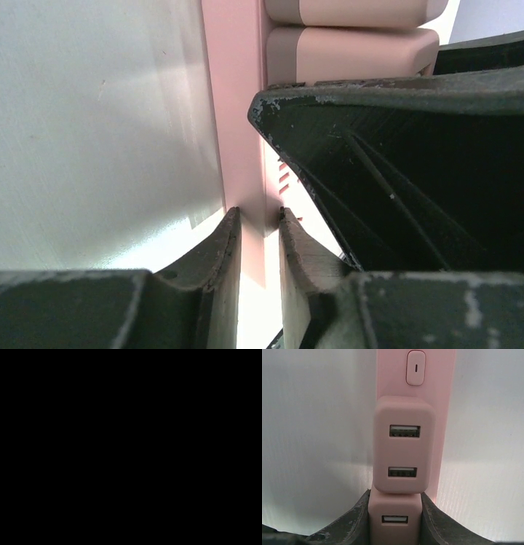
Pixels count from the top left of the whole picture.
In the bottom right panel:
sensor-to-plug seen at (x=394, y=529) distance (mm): 106
